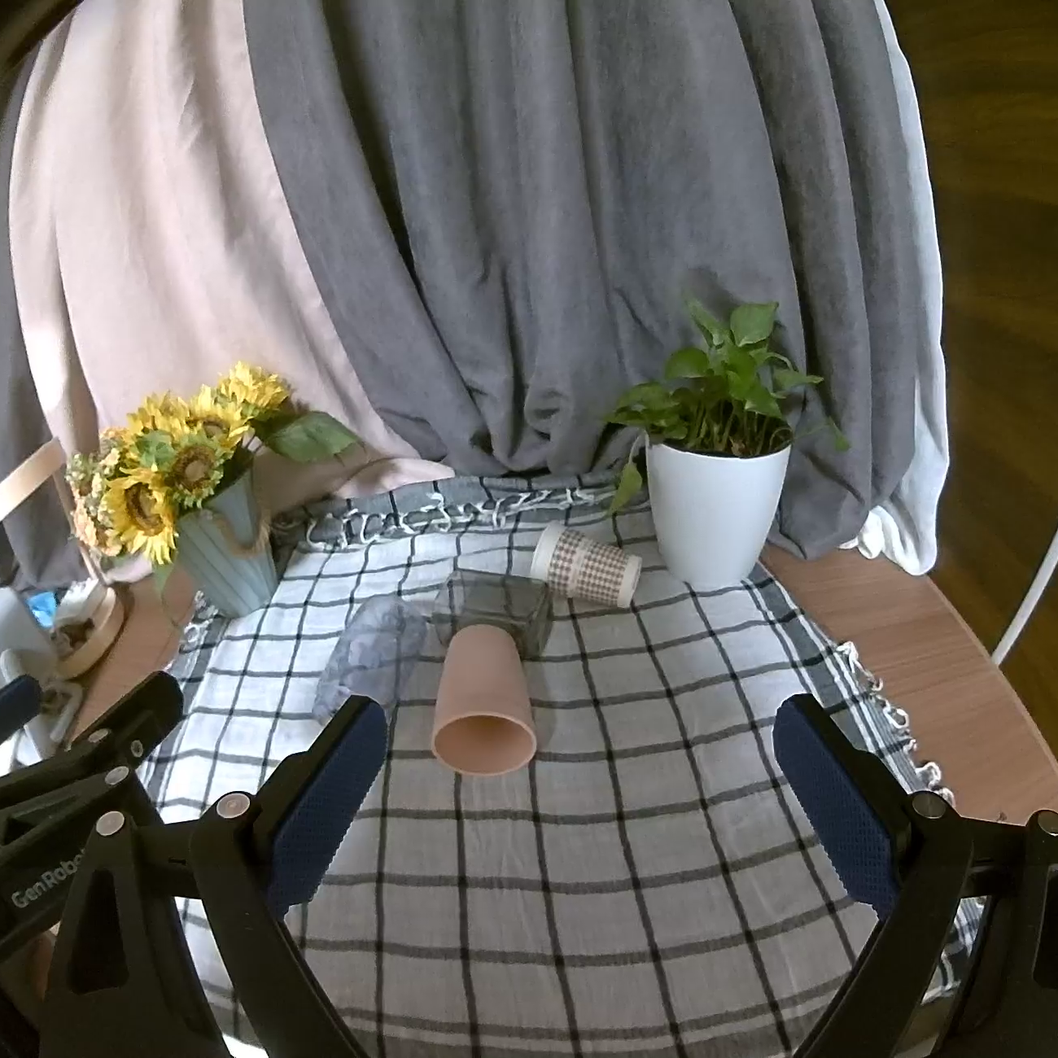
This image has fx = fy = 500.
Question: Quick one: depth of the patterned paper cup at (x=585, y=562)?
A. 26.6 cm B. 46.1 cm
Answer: B

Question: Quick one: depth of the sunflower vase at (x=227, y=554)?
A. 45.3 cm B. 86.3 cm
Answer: A

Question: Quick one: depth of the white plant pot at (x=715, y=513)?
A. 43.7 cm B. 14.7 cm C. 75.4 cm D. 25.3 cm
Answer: A

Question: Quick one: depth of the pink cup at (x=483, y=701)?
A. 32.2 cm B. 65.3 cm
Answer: A

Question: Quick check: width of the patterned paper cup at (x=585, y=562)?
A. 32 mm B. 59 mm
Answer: B

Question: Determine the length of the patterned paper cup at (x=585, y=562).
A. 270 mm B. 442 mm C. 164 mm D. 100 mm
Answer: D

